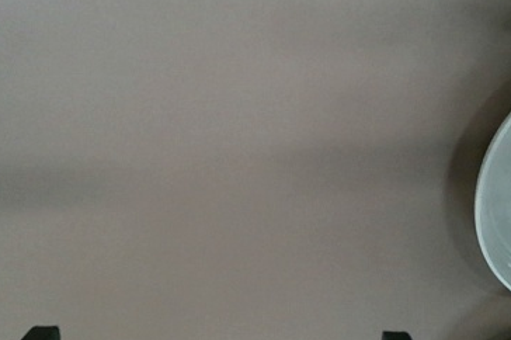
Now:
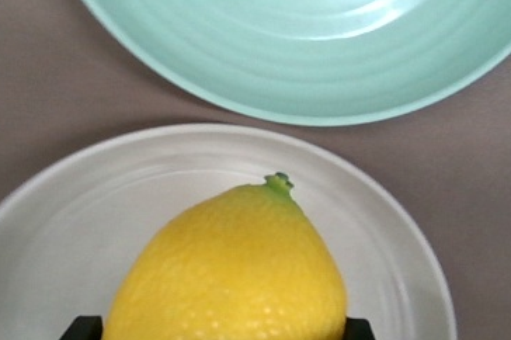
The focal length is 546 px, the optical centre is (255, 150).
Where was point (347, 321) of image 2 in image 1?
on the gripper
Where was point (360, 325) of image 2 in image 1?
on the gripper
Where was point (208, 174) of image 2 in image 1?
out of view
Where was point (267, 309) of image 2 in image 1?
out of view
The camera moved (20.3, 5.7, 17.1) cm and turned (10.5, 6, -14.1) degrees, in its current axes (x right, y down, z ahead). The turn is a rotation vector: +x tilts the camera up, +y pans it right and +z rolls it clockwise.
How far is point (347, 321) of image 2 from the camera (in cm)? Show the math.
Match in image 1: it moves with the camera, so can't triangulate
Estimated depth ~ 15.4 cm
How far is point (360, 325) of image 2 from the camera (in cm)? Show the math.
Match in image 1: it moves with the camera, so can't triangulate
Estimated depth ~ 15.0 cm
